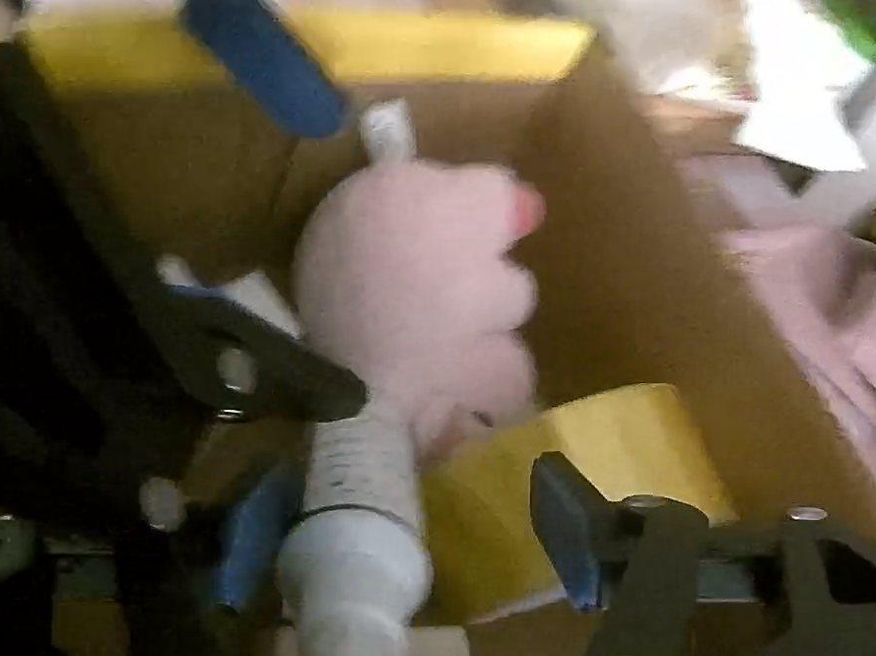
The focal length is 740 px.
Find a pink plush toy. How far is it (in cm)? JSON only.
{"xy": [410, 293], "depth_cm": 21.3}
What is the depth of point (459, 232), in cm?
21.8
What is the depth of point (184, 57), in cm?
17.9
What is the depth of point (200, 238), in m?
0.246
